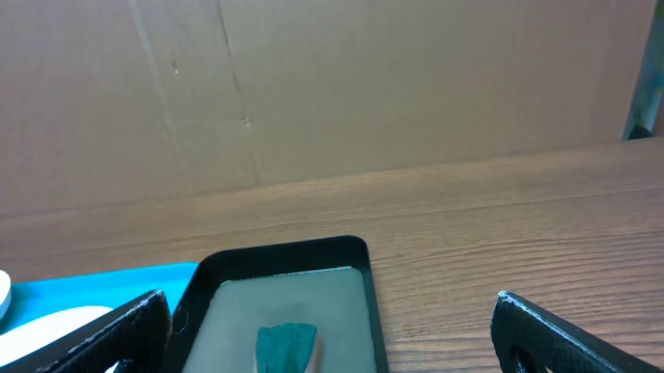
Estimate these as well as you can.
How far forward of the tool tip is the black tray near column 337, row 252, along the tool axis? Measure in cm. Digits only.
Answer: 24.2
Could you work out how far sideways the hand needs to shift to line up with the black tray? Measure in cm. Digits only. Positive means right.
Answer: 0.8
